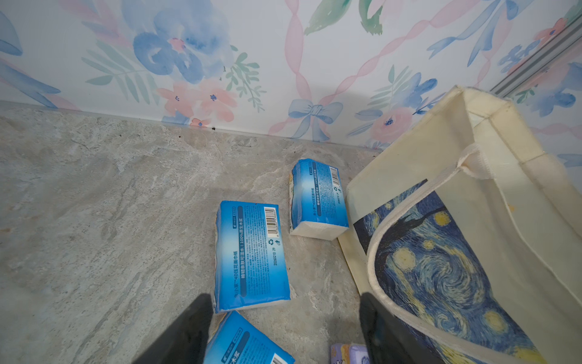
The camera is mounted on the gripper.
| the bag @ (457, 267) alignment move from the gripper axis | right: 0.21 m; down: 0.11 m |
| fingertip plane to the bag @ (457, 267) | 0.12 m |
